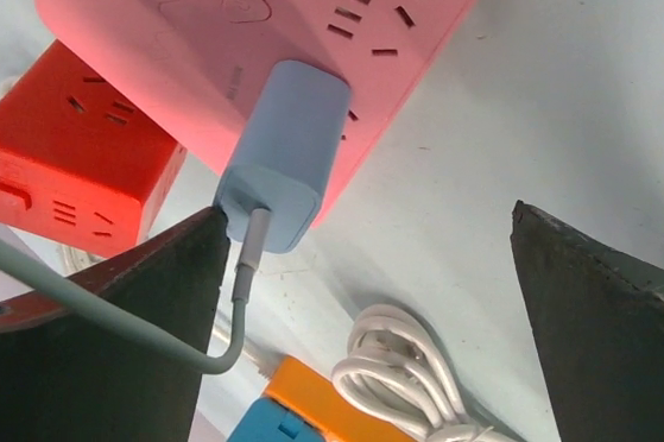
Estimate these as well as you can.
the light blue plug left/right from fingers: 2.4 centimetres left
the light blue plug distance from viewpoint: 13.2 centimetres
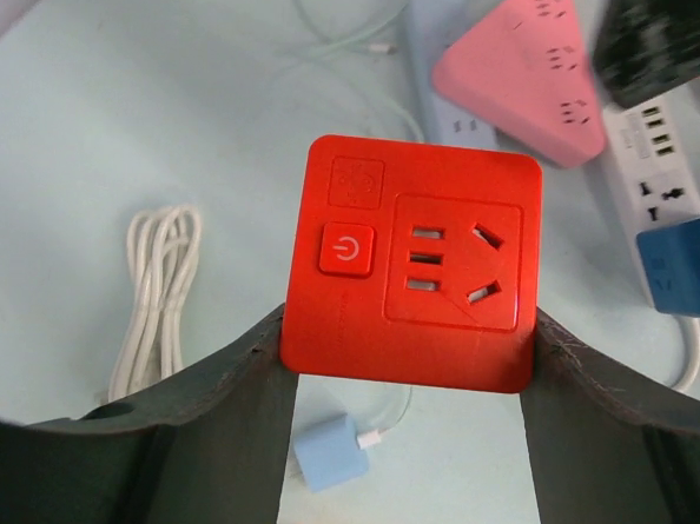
the red cube socket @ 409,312 distance from viewpoint: 11.5 centimetres
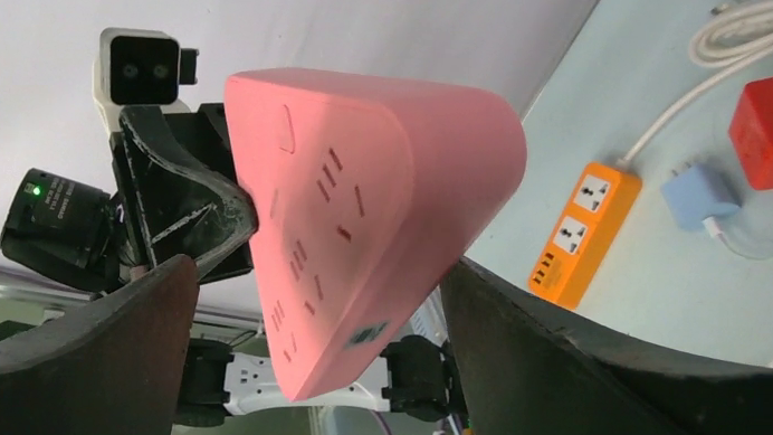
the small plug @ 699,198 distance from viewpoint: 40.4 centimetres
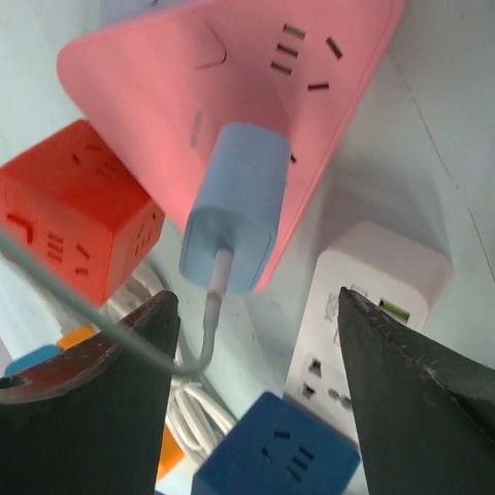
the light blue plug distance from viewpoint: 13.1 centimetres
